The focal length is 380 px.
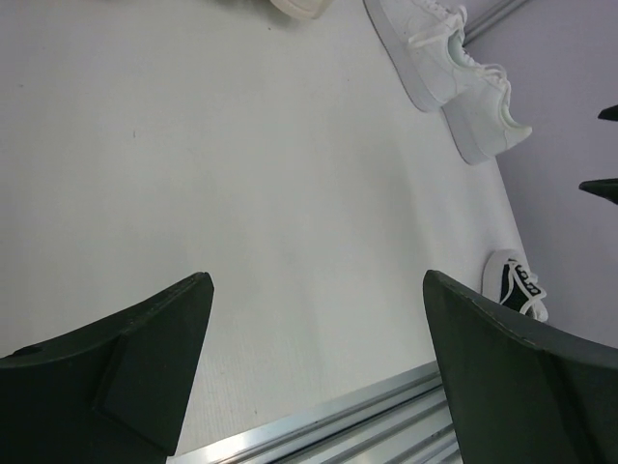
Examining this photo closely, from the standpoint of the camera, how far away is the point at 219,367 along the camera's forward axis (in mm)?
326

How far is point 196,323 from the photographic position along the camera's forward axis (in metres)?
0.132

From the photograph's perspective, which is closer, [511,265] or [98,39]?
[98,39]

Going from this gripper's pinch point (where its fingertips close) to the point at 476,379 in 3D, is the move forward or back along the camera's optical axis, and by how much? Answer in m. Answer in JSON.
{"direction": "back", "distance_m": 0.050}

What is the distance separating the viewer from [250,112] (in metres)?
0.427

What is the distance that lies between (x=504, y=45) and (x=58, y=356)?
1.042 meters

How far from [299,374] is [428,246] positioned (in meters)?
0.296

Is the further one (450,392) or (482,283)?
(482,283)

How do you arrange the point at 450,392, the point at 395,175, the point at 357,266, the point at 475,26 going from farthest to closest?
the point at 475,26, the point at 395,175, the point at 357,266, the point at 450,392

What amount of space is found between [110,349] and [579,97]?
0.939 meters

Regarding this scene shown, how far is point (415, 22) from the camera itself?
0.621 m

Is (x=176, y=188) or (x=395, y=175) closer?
(x=176, y=188)

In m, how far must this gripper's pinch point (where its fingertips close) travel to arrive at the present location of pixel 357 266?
0.321

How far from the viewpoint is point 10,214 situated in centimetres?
26.4

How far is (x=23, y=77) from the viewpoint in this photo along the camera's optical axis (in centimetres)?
29.3

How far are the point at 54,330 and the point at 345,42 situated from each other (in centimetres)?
54.3

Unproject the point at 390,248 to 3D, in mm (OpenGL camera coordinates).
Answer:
(104, -22, -513)

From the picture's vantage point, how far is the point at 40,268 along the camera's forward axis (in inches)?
10.49

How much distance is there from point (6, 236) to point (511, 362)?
0.314 m

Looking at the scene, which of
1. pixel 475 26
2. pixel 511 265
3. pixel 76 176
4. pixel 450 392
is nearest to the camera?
pixel 450 392

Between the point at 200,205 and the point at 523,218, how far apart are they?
2.468ft

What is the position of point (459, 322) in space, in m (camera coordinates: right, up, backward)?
(0.043, -0.027, -0.111)

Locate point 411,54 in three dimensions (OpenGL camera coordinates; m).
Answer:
(0.164, 0.299, -0.630)

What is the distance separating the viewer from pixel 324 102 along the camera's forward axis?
0.514 meters

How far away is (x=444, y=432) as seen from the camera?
1.569 ft

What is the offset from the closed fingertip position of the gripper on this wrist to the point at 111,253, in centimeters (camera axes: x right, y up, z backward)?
(-16.2, 0.2, -14.9)

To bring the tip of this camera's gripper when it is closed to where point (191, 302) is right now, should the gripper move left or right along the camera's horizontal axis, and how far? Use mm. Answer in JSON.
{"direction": "left", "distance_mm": 42}
